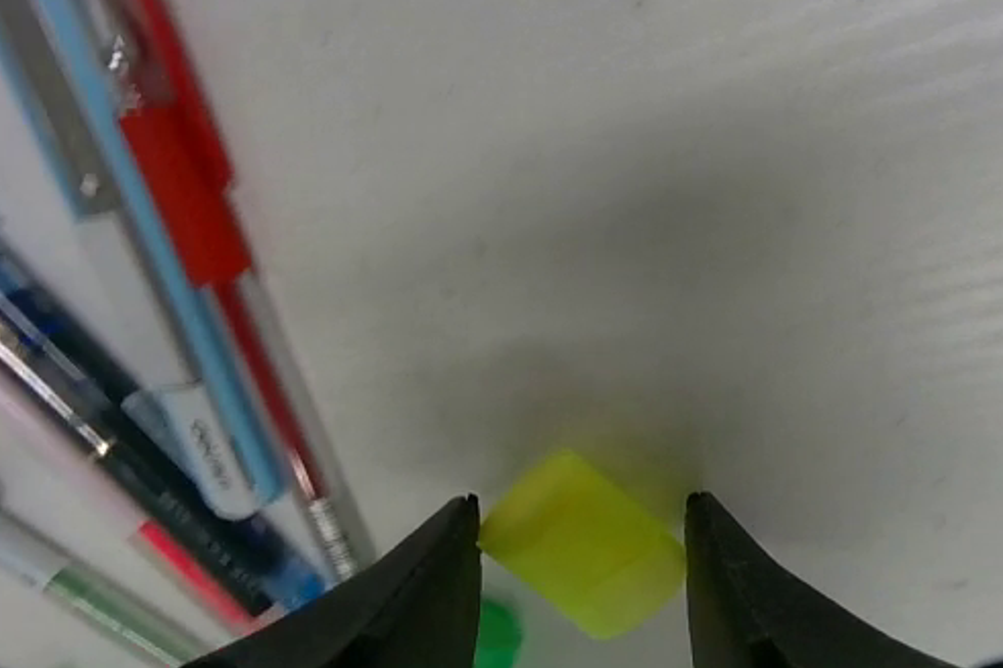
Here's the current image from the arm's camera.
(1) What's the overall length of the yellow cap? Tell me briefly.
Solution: The estimated length of the yellow cap is 1.3 in.
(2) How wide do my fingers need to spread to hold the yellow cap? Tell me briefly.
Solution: The yellow cap is roughly 1.0 in across.
